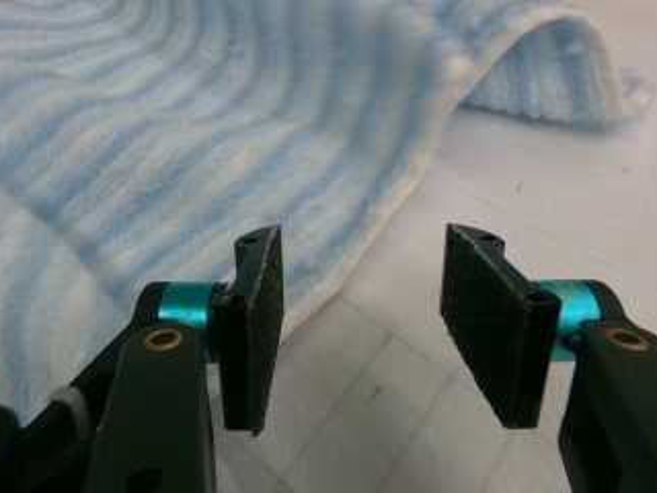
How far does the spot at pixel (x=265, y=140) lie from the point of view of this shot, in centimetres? That's 16.8 centimetres.
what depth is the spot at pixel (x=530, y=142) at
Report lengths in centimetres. 17.0 centimetres.
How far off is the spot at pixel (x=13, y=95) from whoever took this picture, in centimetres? The spot at pixel (x=13, y=95) sits about 18.4 centimetres away.
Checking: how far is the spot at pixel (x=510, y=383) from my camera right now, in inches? Depth: 2.9 inches.
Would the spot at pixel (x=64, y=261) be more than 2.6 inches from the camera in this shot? Yes
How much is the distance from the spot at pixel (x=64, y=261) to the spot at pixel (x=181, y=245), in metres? Around 0.040 metres, point to point.
